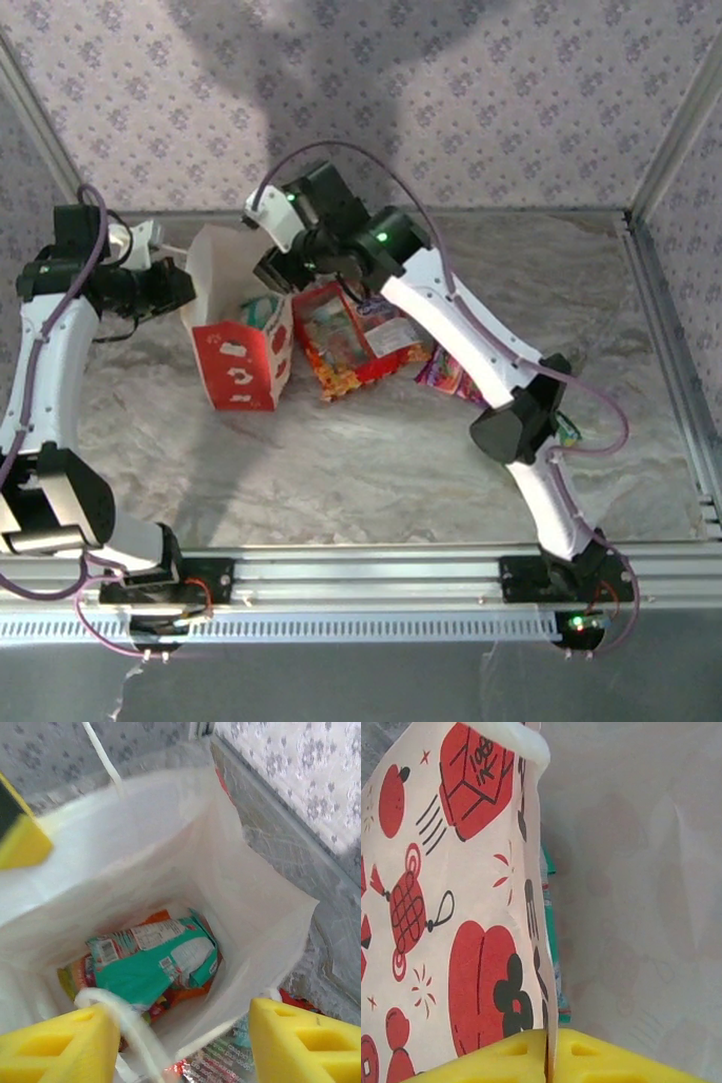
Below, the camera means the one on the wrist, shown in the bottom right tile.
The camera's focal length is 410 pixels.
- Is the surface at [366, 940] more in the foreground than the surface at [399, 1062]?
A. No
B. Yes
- A
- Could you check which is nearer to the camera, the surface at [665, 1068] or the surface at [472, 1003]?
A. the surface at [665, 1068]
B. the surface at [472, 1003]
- A
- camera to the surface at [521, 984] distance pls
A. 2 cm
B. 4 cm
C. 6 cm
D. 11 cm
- D
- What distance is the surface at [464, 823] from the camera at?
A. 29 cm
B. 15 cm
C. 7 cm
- B
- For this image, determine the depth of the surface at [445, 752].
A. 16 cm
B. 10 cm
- A
